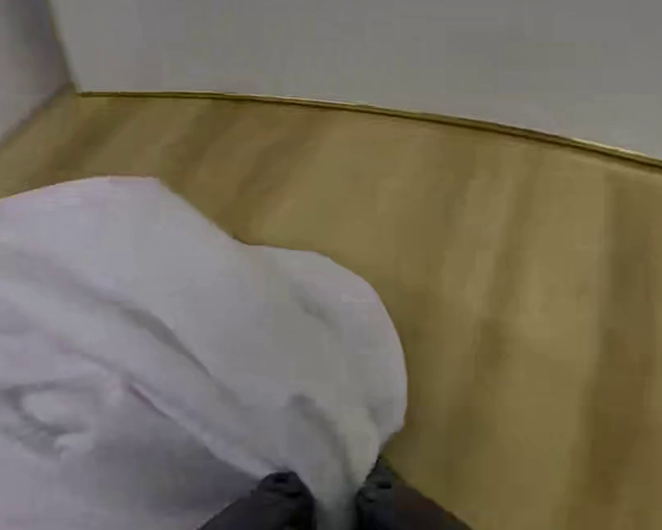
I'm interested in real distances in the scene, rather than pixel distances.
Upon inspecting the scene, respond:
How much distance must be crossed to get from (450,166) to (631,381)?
0.588 ft

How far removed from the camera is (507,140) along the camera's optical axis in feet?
1.02

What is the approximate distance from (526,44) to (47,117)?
1.635 ft

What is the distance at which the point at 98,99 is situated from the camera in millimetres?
453

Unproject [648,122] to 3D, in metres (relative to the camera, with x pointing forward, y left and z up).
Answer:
(0.265, -0.223, 0.099)

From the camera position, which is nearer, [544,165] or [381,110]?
[544,165]

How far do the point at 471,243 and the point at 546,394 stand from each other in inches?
3.87

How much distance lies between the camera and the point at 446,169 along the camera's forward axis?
0.984 feet

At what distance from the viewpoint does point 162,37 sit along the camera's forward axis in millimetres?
371

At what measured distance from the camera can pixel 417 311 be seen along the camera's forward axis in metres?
0.24

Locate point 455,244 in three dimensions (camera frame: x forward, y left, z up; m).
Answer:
(0.259, -0.071, 0.012)

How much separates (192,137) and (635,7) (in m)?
0.35

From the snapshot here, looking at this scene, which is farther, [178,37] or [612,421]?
[178,37]

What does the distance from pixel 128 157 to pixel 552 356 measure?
1.152 feet

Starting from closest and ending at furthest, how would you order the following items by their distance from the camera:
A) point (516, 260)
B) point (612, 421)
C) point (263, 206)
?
point (612, 421) < point (516, 260) < point (263, 206)

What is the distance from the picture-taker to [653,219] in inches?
9.79

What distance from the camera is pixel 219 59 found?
1.209 ft

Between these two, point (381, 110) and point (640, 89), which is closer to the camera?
point (640, 89)

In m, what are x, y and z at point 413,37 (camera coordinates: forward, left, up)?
(0.297, -0.058, 0.160)

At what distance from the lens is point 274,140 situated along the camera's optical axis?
347 mm

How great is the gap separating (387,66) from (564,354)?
23.5 centimetres

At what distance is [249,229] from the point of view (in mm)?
289

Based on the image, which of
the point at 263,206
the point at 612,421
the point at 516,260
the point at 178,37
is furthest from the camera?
the point at 178,37
